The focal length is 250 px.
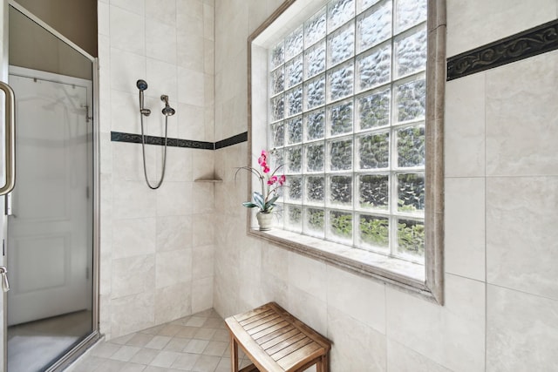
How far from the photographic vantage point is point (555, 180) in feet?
1.93

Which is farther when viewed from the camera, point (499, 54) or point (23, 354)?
point (23, 354)

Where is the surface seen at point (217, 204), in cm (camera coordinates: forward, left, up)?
(225, 56, -17)

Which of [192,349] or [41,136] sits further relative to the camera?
[192,349]

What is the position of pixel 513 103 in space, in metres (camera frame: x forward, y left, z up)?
(0.65, -0.61, 0.22)

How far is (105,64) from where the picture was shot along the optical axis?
1817mm

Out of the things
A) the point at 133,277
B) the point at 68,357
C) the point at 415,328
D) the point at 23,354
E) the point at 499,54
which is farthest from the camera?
the point at 133,277

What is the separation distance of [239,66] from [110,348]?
89.0 inches

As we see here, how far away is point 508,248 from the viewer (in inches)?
25.9

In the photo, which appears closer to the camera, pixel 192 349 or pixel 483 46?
pixel 483 46

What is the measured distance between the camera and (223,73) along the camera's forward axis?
7.02 ft

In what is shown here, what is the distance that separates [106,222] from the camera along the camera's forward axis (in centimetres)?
183

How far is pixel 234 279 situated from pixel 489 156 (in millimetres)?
1790

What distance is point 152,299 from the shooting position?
202 centimetres

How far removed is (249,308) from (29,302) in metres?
1.26

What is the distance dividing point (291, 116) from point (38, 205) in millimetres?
1574

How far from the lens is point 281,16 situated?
148 centimetres

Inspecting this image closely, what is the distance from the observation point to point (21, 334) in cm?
131

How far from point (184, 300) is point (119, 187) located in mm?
1099

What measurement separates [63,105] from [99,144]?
313mm

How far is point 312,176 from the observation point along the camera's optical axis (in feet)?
4.78

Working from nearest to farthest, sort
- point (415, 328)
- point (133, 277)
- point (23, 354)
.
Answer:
point (415, 328) < point (23, 354) < point (133, 277)

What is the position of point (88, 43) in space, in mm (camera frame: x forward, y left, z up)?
(1860, 1430, 1073)
